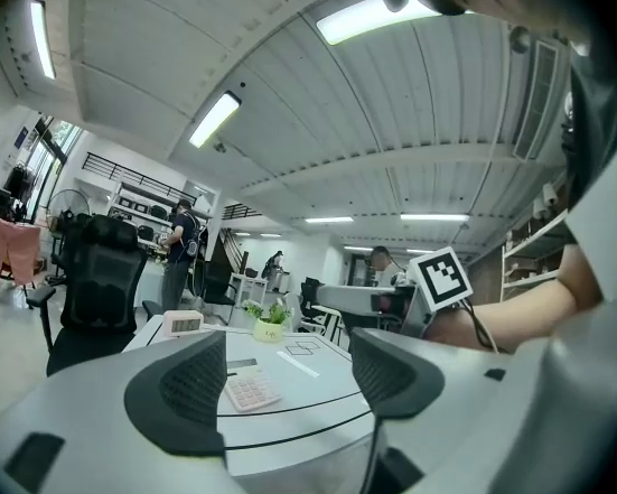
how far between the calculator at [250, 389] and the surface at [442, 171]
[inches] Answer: 120 inches
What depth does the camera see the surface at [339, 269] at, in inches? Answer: 216 inches
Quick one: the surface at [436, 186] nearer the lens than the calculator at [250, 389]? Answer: No
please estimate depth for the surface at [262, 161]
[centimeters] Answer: 275 centimeters
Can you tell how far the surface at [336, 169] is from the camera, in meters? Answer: 2.49 meters
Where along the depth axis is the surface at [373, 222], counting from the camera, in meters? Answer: 4.39 meters
